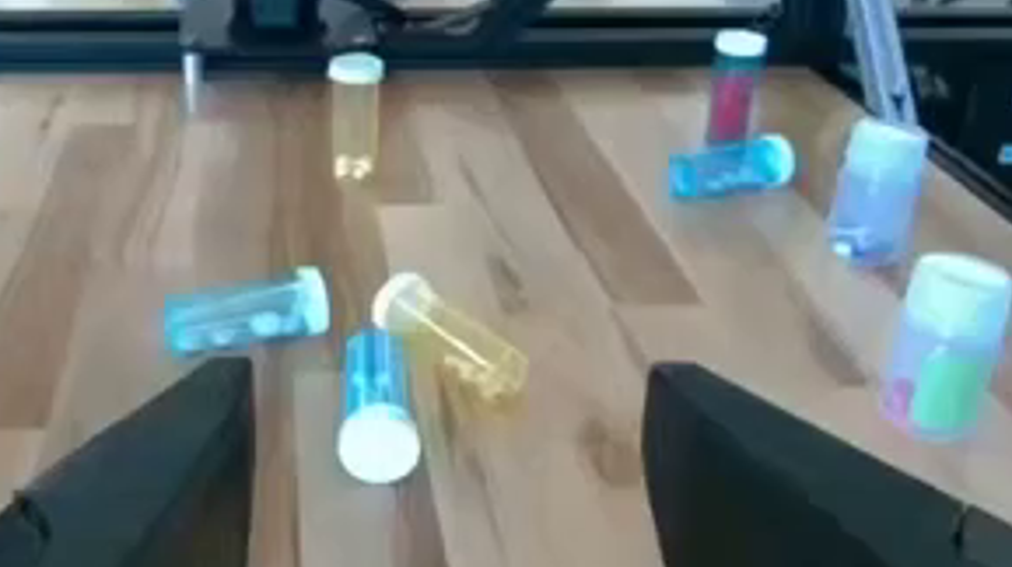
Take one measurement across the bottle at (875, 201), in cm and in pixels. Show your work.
Real size ~ 6.6 cm
Edge pixels: (860, 264), (894, 125)
Size in pixels = sqrt((894 - 860)**2 + (264 - 125)**2) = 143 px
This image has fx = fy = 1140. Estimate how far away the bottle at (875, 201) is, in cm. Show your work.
Distance = focal length * real size / size in pixels = 1140 * 6.6 / 143 = 52.6 cm
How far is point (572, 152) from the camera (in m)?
0.63
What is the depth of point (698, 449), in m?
0.09
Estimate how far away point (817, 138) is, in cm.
65.7
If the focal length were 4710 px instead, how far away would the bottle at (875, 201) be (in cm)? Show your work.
Distance = focal length * real size / size in pixels = 4710 * 6.6 / 143 = 217.4 cm
